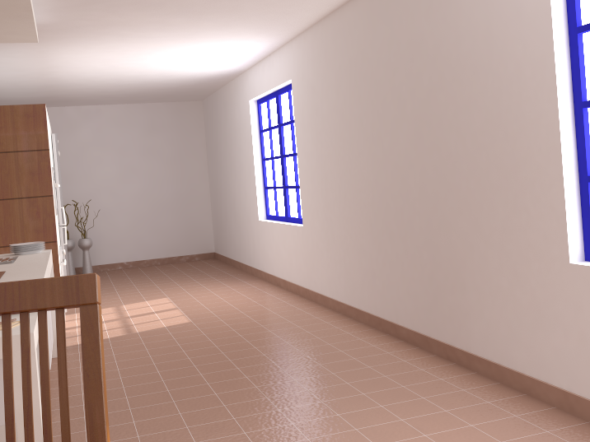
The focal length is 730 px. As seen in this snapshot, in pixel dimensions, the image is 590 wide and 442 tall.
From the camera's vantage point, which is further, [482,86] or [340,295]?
[340,295]

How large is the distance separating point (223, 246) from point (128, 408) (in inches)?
269

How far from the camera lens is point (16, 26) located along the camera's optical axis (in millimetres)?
4950

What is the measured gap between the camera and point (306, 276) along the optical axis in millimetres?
7167

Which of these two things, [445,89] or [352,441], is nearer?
[352,441]

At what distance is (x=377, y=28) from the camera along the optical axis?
16.5 ft

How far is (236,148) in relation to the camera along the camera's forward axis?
31.2ft

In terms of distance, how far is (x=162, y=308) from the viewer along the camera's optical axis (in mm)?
7343

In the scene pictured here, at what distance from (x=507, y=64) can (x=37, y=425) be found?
8.97 feet

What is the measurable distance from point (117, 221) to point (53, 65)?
13.6 ft

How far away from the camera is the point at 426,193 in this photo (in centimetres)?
458

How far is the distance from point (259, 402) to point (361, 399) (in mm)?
550

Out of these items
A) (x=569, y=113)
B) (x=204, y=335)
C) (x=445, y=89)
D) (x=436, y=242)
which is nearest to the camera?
(x=569, y=113)

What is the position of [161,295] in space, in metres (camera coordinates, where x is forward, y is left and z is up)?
(8.17, 1.47, -0.82)

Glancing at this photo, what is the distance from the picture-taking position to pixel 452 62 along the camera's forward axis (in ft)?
13.5

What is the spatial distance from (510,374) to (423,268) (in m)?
1.05

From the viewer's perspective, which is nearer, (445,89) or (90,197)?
(445,89)

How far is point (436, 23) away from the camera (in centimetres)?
424

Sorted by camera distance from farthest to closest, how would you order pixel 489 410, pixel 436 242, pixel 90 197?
pixel 90 197 → pixel 436 242 → pixel 489 410

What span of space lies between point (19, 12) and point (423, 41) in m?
2.52

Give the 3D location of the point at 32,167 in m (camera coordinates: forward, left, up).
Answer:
(6.36, 2.25, 0.46)

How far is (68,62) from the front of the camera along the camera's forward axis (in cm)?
722

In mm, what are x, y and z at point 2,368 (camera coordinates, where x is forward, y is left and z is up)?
(3514, 1370, -688)
